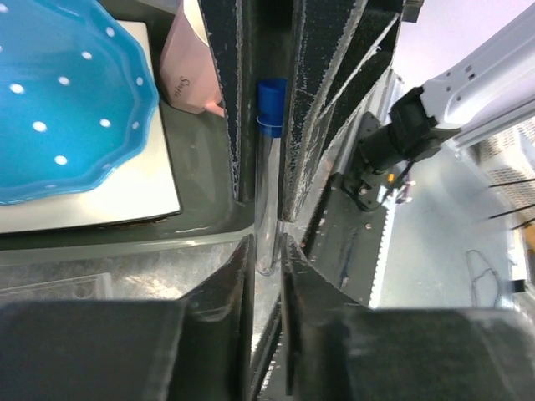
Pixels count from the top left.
Prompt: Adding atmospheric haze in post, where far objects fade toward gray, which of the blue cap at (272,89) or the pink mug would fade more toward gray?
Response: the pink mug

Prompt: Which way should the gripper move sideways to bump into the pink mug, left or right, from the camera's view?
Response: left

Prompt: Dragging both straight at the camera, does the blue cap at (272,89) reach it before the pink mug?
Response: yes

Prompt: If a vertical line is drawn on the image halfway between the pink mug and the blue cap at (272,89), is the blue cap at (272,89) to its left or right?
Response: right

Prompt: Which vertical rule-of-thirds line is the blue dotted plate at (78,95) nearer to: right or left?
Response: left

